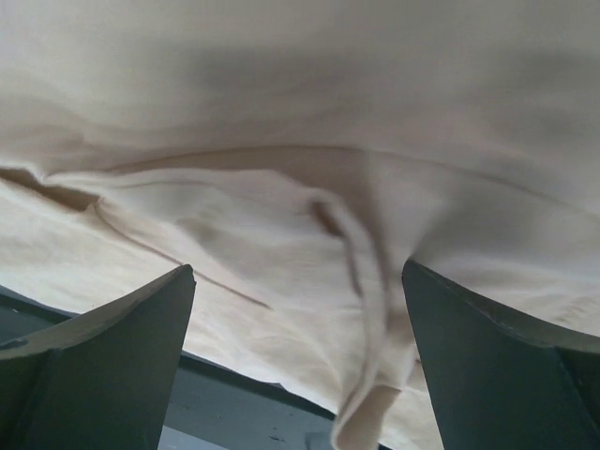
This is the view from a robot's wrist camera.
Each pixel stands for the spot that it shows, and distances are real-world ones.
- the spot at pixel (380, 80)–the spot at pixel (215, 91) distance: 2.3 inches
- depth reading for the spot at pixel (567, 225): 4.9 inches
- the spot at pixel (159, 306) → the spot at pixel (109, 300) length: 5.7 inches
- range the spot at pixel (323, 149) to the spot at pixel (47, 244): 7.3 inches
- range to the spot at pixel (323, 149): 5.3 inches
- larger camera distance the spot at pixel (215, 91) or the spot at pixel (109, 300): the spot at pixel (109, 300)
